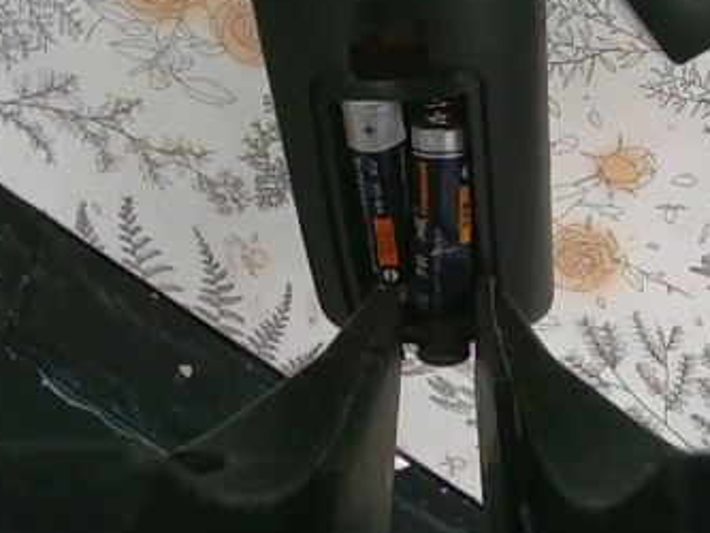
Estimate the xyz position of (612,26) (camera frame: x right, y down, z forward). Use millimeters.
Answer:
(88, -82, 273)

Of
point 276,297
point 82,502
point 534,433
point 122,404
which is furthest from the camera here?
point 122,404

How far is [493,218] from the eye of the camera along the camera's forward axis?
0.14 metres

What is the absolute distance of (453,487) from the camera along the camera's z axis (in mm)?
364

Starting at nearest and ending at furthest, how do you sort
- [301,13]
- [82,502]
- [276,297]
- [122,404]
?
[82,502], [301,13], [276,297], [122,404]

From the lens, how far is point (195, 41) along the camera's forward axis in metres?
0.31

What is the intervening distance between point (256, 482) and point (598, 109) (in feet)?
0.80

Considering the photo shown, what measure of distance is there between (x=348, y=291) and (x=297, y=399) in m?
0.06

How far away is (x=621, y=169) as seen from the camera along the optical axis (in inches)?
11.48

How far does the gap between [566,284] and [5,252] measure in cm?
23.1

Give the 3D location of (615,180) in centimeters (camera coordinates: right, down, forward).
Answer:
(9.4, -3.1, 29.4)

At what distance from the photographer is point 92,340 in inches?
14.66

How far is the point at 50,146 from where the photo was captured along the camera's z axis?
33.8cm

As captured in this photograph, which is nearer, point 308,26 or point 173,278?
point 308,26

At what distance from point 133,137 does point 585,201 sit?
0.568ft

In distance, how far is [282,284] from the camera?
0.34m

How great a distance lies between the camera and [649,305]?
31.0 cm

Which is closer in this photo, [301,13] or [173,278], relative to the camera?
[301,13]

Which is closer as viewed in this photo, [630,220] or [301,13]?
[301,13]

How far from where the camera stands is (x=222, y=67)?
1.016 feet

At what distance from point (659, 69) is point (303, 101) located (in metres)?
0.19

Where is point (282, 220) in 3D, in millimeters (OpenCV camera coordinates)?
(-27, -18, 329)

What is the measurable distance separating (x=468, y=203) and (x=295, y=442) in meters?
0.07
